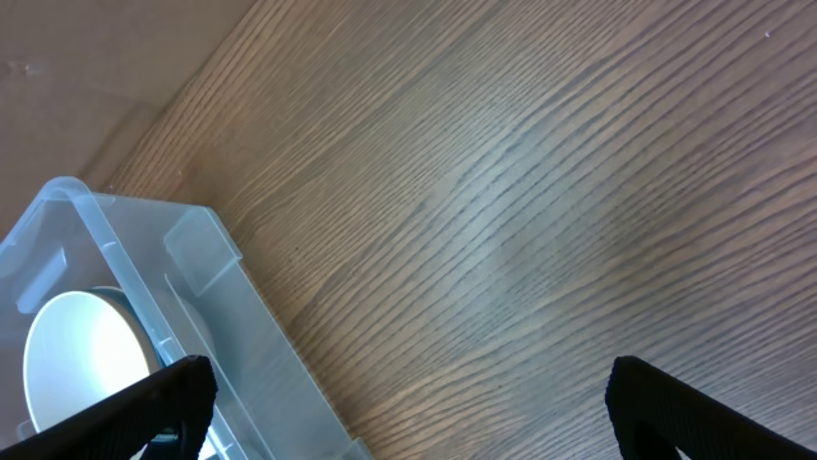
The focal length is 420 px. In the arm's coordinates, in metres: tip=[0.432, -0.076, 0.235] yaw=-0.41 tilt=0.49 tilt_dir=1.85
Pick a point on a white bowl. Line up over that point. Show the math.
White bowl: pixel (89, 357)
Where the gripper would land: (506, 258)
Offset right in the image ≈ -0.373 m
Offset up in the image ≈ -0.104 m
Image right, in the arm's axes = (cos(yaw), sin(yaw)) = (cos(-0.41), sin(-0.41)) = (0.917, -0.399)
Image up, in the arm's axes = (-sin(yaw), cos(yaw)) = (0.399, 0.917)
Move = offset right × image right + offset up × image up = -0.373 × (0.917, -0.399) + (-0.104) × (0.399, 0.917) = (-0.384, 0.053) m
Goal = tip + move = (0.432, -0.076) + (-0.384, 0.053) = (0.048, -0.023) m
Distance to move = √((-0.384)² + 0.053²) = 0.388 m
Already lined up (within 0.02 m)? 0.388 ≥ 0.02, so no
